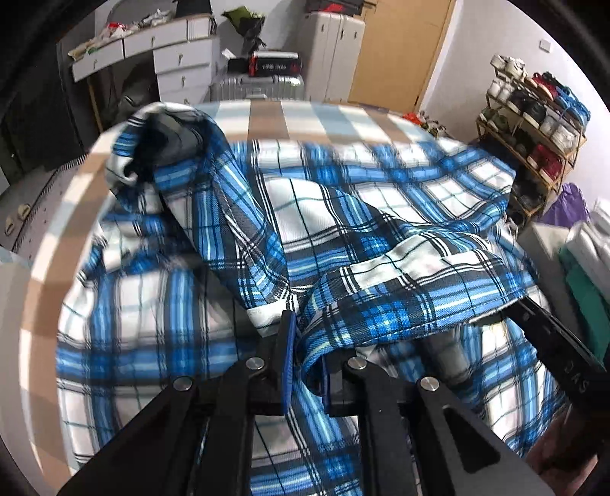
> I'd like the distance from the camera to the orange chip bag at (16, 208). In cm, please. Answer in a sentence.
There isn't an orange chip bag in this view.
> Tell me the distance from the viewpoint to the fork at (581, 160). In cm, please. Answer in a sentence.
I don't see the fork anywhere in the frame.
